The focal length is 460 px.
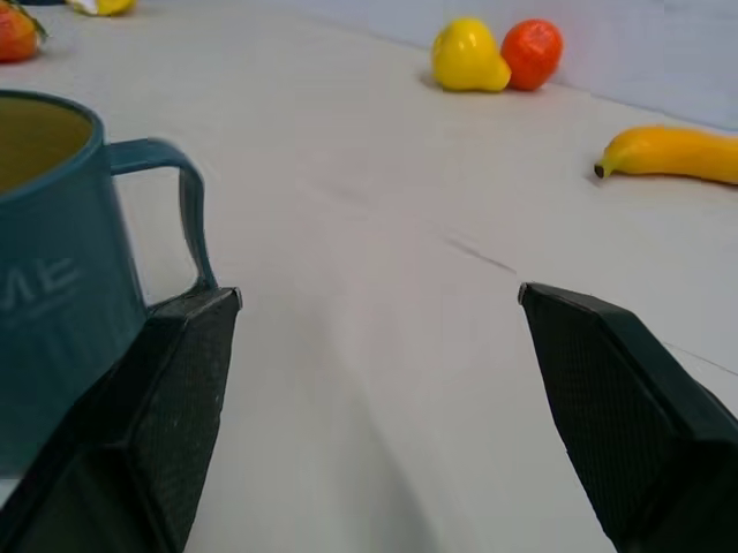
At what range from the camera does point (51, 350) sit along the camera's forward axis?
0.114 meters

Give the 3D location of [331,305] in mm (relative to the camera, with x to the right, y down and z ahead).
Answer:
(-14, 13, 199)

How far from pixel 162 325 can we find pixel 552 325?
0.071 m

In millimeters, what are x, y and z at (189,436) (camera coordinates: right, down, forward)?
(-27, 25, 69)

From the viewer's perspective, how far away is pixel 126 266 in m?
0.136

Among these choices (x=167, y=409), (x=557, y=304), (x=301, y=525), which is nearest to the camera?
(x=167, y=409)

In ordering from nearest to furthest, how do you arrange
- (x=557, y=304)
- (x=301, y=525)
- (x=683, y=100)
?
(x=557, y=304) < (x=301, y=525) < (x=683, y=100)

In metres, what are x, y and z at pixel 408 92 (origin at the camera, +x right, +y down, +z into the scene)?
(0.045, -0.180, 0.446)

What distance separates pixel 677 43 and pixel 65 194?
1.721ft

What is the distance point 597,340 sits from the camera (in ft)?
0.234

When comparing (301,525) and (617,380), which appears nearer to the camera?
(617,380)

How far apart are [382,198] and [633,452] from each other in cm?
22.7

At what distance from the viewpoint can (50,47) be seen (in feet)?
1.581

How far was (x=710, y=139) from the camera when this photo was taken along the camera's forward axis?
31.7 cm

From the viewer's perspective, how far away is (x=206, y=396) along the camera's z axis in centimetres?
7.8

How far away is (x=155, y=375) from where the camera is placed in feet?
0.202

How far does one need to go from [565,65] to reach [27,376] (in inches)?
21.38

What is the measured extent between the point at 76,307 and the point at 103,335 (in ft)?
0.048

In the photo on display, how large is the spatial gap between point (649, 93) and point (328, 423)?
48.2 centimetres

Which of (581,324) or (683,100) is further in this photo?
(683,100)

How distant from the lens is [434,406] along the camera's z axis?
161 mm

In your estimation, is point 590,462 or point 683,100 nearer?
point 590,462

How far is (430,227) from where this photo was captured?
10.01 inches
